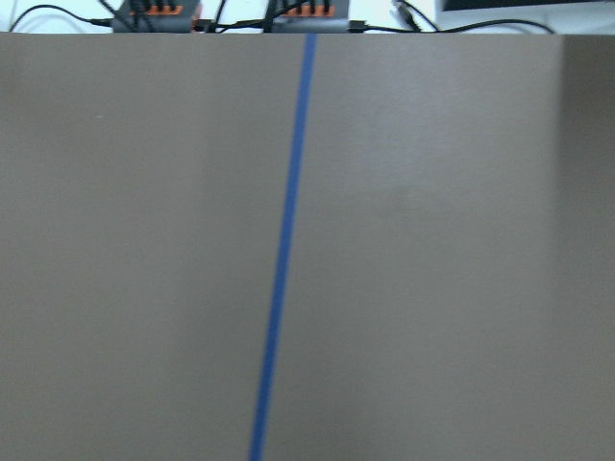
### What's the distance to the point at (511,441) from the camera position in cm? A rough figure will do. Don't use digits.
Thirty-three centimetres

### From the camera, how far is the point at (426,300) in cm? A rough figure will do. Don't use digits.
Thirty-five centimetres

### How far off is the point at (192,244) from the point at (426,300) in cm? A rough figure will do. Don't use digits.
Twenty centimetres

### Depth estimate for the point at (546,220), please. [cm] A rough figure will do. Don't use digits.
Thirty-five centimetres

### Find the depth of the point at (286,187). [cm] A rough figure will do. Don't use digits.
Thirty-eight centimetres

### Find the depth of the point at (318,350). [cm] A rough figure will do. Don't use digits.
Thirty-five centimetres

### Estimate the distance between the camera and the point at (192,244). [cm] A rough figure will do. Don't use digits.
Thirty-eight centimetres

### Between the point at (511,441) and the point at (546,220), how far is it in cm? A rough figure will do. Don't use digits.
Seventeen centimetres

